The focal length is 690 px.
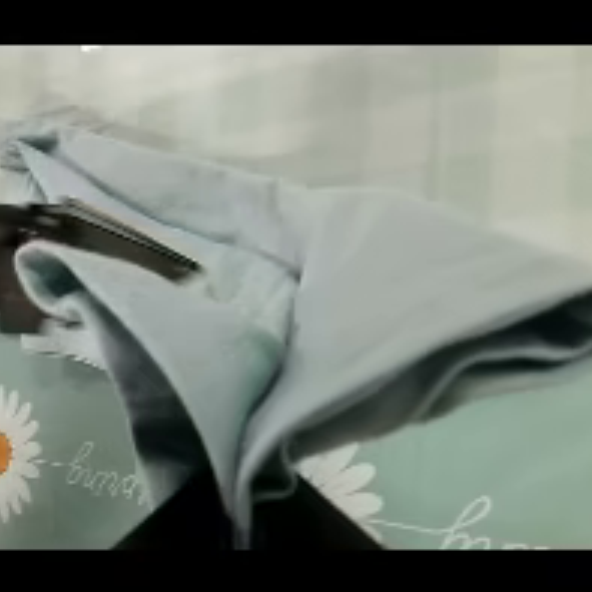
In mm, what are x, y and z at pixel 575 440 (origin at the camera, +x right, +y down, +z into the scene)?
(139, 72, 354)

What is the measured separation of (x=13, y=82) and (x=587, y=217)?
1.620 feet

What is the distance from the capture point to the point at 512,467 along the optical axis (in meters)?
0.367

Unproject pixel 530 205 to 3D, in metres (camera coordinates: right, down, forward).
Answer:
(0.122, -0.047, 0.375)

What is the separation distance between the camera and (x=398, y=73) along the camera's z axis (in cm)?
42.0

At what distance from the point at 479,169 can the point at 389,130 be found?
0.201ft

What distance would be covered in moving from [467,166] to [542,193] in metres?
0.044

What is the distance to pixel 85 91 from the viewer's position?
1.842 feet

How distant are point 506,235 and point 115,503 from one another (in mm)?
324

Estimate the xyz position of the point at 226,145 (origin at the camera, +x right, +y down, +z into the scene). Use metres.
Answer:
(-0.048, -0.104, 0.483)

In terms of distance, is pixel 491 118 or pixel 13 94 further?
pixel 13 94

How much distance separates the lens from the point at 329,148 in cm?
44.2

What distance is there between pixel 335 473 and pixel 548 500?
121 mm

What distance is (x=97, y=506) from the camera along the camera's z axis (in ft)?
1.634

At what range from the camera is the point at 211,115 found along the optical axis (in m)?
0.492

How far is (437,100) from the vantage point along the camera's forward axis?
0.407m

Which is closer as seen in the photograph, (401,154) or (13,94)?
(401,154)

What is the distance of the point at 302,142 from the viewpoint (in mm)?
452

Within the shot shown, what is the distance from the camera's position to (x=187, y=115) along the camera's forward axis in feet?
1.651

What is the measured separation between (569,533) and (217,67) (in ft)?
1.203

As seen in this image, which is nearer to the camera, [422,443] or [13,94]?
[422,443]
